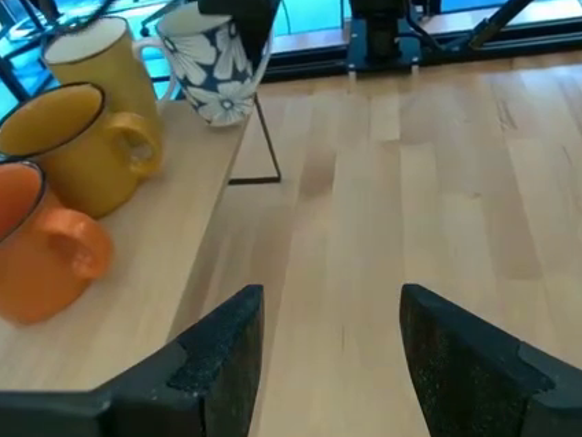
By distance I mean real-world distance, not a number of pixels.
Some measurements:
### Any idea how far the spot at (394,368) is from the spot at (396,250)? Use a full sentence.
Measured in 3D, the distance from the spot at (394,368) to the spot at (396,250) is 0.145 m.

### Quick check: how far is the spot at (2,133) from the spot at (30,381)? Use a full sentence.
The straight-line distance between the spot at (2,133) and the spot at (30,381) is 0.239 m.

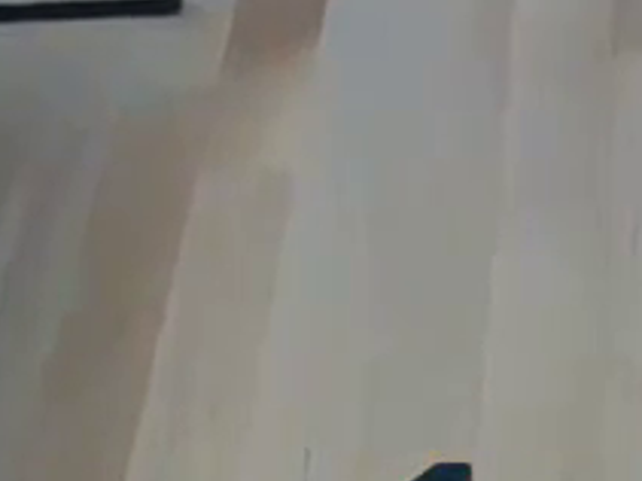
### Any idea how far the spot at (205,120) is from the spot at (117,226)? Use a full sentence.
Measured in 3D, the distance from the spot at (205,120) to the spot at (117,226) is 0.065 m.

### Quick check: how far is the spot at (631,458) from the spot at (150,129)? Use a full sentence.
The straight-line distance between the spot at (631,458) and the spot at (150,129) is 0.277 m.

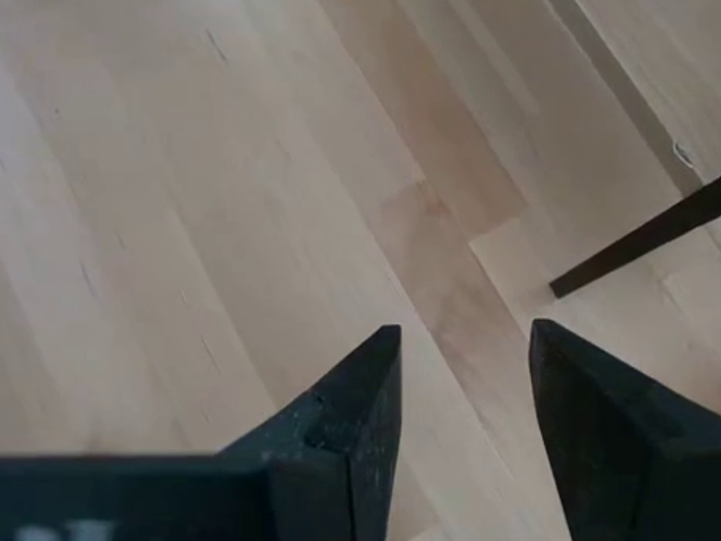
### Any idea how far the spot at (84,378) is from the spot at (26,382)? Use a full sentence.
Measured in 3D, the distance from the spot at (84,378) to the spot at (26,382) is 0.029 m.

### Quick check: how far is the spot at (710,45) from the spot at (331,193)? Use a full sentence.
The straight-line distance between the spot at (710,45) and the spot at (331,193) is 0.205 m.

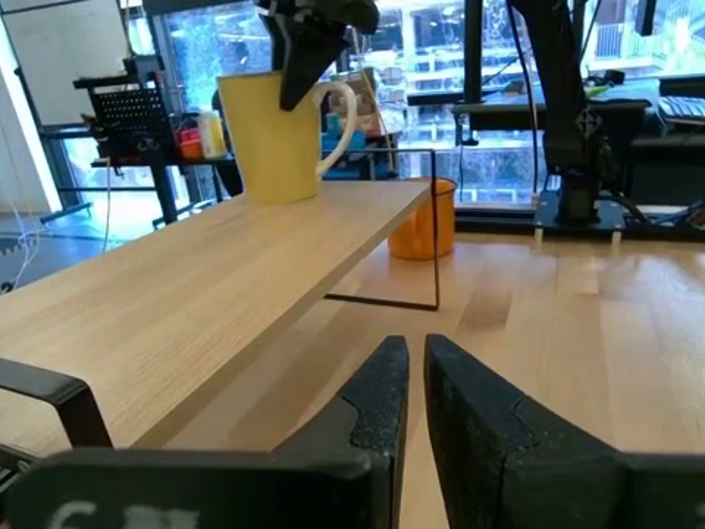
### Any idea how far the spot at (420,357) is from the spot at (69,150)? Use a full sentence.
Measured in 3D, the distance from the spot at (420,357) to the spot at (69,150) is 4.234 m.

### Quick check: how far is the spot at (182,307) from the spot at (319,225)? Use a full sentence.
The straight-line distance between the spot at (182,307) and the spot at (319,225) is 0.149 m.

